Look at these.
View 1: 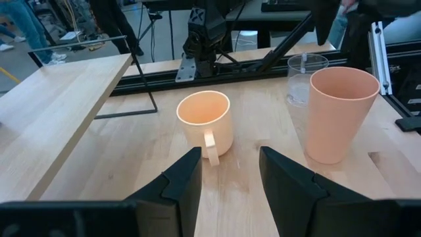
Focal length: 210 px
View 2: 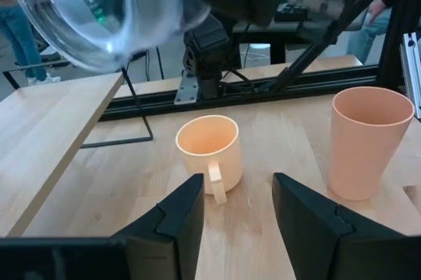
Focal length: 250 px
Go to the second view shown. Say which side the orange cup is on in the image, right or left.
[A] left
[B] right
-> B
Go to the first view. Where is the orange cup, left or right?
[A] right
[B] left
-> A
